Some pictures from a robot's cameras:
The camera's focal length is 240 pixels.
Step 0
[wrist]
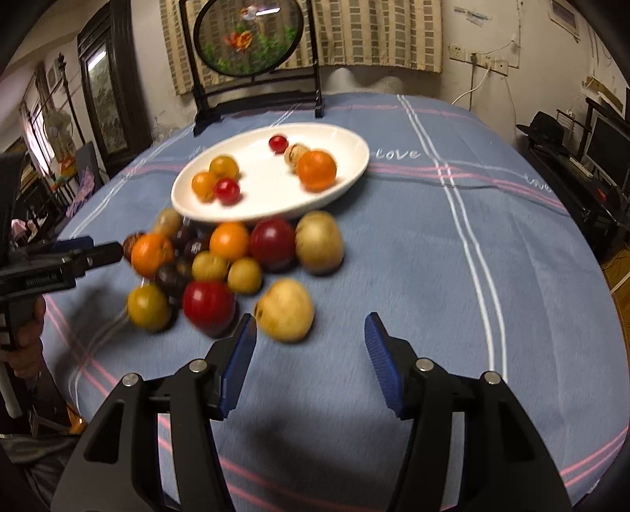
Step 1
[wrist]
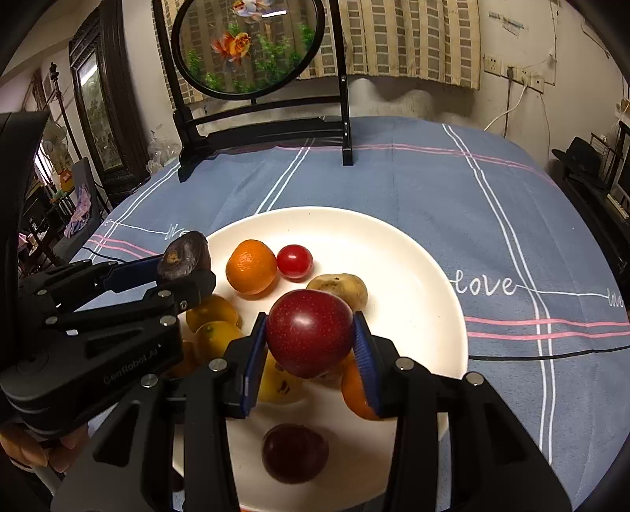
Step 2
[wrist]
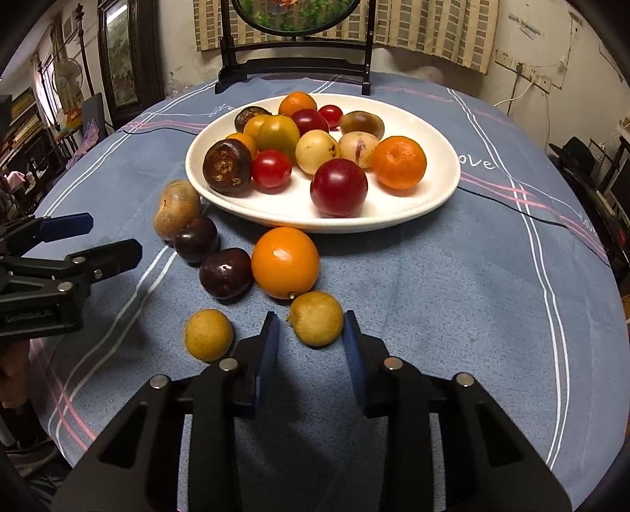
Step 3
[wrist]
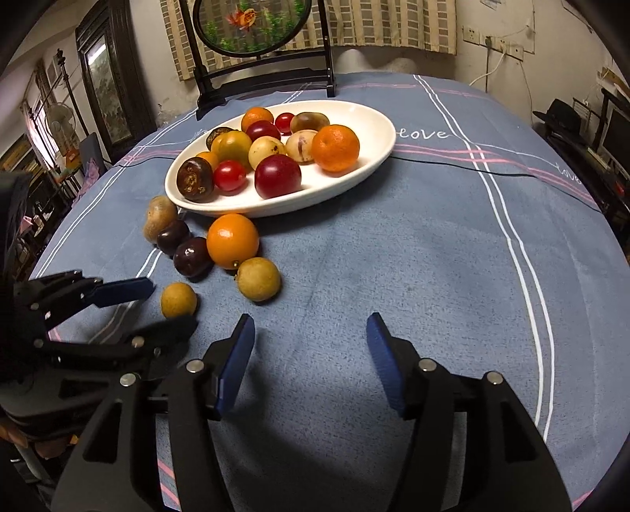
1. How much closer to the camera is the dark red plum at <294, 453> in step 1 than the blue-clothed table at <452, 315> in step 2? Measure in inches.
1.4
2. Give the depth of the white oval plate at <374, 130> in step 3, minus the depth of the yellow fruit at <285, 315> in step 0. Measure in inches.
4.0
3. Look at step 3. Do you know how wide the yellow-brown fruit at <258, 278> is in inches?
1.0
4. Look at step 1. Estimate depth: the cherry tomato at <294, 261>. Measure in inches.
7.9
